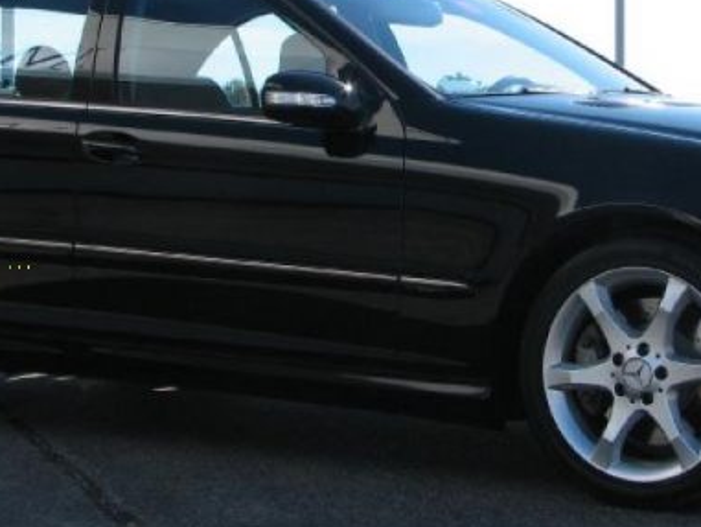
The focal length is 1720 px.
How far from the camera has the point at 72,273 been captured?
546 cm

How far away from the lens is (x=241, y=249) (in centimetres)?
508

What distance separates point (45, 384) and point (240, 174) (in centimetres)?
218

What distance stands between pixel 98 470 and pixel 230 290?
2.17 ft

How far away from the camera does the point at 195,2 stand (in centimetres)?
550

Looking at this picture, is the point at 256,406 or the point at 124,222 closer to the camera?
the point at 124,222

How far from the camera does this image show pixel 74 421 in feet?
19.9

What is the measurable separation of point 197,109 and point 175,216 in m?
0.34

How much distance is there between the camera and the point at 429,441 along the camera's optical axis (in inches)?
221

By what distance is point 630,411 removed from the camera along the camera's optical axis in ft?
14.9

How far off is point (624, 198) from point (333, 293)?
2.99 ft

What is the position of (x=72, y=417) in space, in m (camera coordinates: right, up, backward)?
(-0.98, -0.54, -6.14)

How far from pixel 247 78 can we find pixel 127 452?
1229 millimetres

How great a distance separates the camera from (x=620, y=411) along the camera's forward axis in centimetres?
455

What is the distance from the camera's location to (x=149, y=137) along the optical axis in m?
5.31

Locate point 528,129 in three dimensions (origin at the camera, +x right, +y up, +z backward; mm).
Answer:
(493, 368, -4742)

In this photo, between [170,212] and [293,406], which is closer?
[170,212]

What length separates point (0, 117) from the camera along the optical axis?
18.7 feet

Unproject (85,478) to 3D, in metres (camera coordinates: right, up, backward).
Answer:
(-0.77, -0.62, -5.04)

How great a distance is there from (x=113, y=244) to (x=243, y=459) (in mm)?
778

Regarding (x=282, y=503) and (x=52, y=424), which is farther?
(x=52, y=424)
